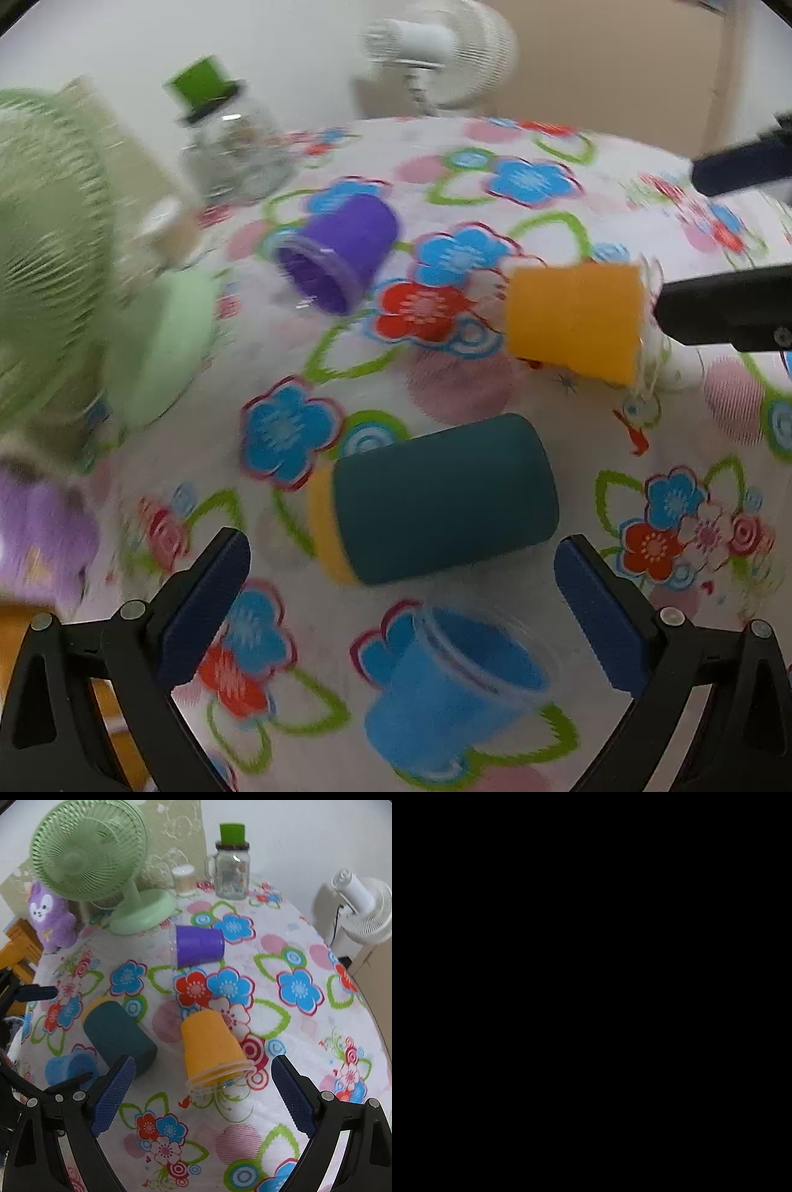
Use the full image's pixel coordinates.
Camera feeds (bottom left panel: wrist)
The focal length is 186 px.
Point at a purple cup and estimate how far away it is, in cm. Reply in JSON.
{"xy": [198, 946], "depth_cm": 25.6}
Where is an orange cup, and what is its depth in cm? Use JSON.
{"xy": [210, 1047], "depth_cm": 17.8}
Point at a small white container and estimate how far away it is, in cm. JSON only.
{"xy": [184, 879], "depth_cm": 36.6}
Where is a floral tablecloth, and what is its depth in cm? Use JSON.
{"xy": [301, 1029], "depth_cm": 23.6}
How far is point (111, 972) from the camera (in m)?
0.32
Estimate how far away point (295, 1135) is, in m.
0.17
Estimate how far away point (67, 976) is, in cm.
33.4
